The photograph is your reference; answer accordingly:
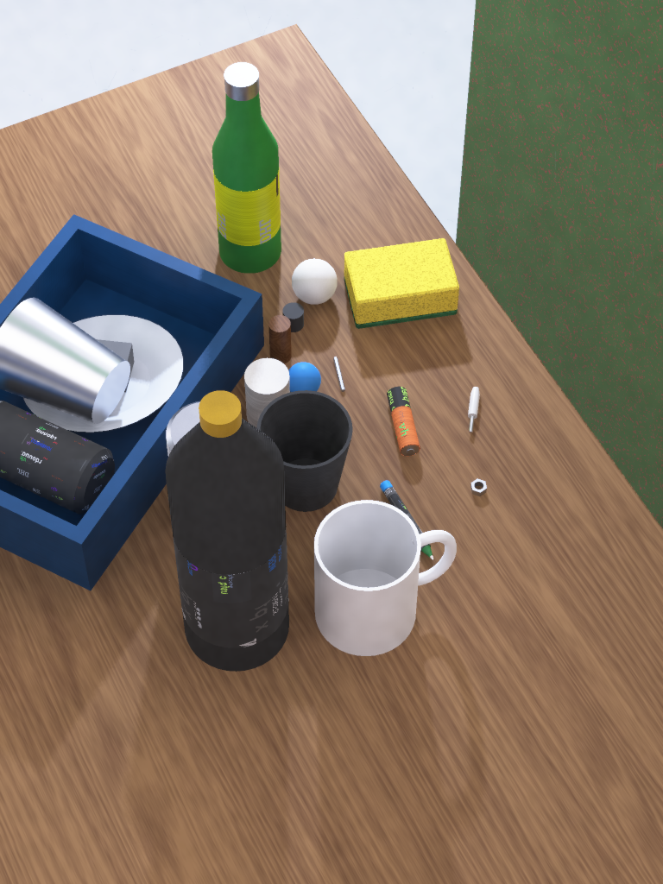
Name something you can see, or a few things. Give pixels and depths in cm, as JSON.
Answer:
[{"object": "cylinder", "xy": [280, 338], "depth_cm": 174.2}]

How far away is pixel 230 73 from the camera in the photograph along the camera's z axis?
166.4cm

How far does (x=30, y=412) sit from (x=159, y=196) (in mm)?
283

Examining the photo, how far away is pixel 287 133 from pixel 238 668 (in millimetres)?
612

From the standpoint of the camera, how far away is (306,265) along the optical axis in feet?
5.865

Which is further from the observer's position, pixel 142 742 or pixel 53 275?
pixel 53 275

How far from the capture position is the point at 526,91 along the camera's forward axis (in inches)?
83.81

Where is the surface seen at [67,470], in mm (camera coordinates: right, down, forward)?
(-224, 25, 1632)

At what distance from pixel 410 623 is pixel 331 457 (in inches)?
7.00

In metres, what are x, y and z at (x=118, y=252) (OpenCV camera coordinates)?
(-0.195, -0.174, 1.765)

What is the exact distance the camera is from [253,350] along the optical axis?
5.790 ft

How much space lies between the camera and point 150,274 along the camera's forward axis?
69.51 inches

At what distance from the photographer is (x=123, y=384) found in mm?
1690

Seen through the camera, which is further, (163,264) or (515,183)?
(515,183)

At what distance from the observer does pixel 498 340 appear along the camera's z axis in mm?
1790

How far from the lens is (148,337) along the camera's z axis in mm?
1764

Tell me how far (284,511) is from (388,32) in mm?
1974

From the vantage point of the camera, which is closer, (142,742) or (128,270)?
(142,742)
